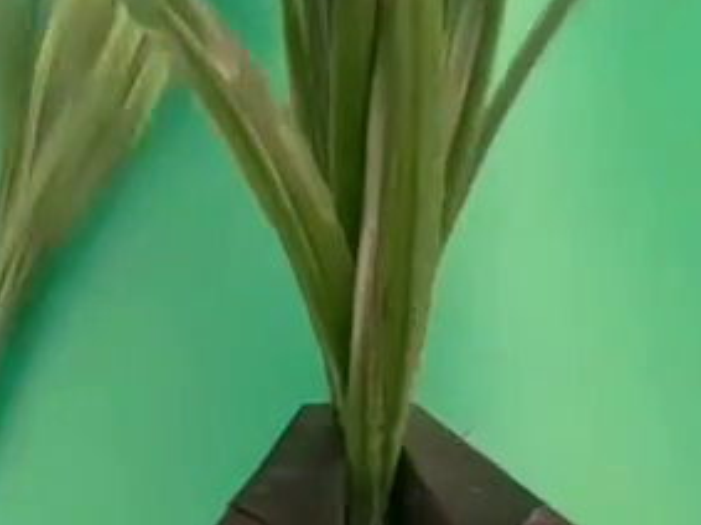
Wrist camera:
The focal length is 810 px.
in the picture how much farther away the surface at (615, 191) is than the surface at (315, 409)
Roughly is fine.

111 mm

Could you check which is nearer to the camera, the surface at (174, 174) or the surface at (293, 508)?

The surface at (293, 508)

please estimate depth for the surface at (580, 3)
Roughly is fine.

245 mm

